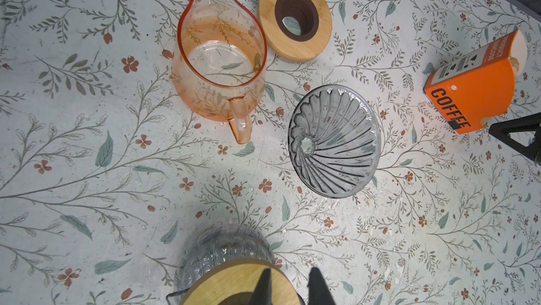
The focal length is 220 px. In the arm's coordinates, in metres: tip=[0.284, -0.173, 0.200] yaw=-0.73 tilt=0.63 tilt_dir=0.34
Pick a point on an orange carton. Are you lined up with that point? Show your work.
Orange carton: at (470, 87)
Where the gripper would land if lowered straight down: (236, 212)
Offset right in the picture ~ 0.332 m
Offset up in the picture ~ 0.164 m
Picture right, in the arm's axes = (cos(yaw), sin(yaw)) = (cos(-0.73), sin(-0.73)) = (0.745, -0.667)
Picture up, in the arm's axes = (-sin(yaw), cos(yaw)) = (0.667, 0.745)
Move = offset right * picture right + offset up * picture up = 0.332 * (0.745, -0.667) + 0.164 * (0.667, 0.745) = (0.357, -0.099) m
Target = tip + move = (0.284, -0.173) + (0.357, -0.099) = (0.641, -0.272) m
Distance to move = sqrt(0.357**2 + (-0.099)**2) = 0.370 m
Lined up (within 0.02 m)? 0.370 >= 0.02, so no
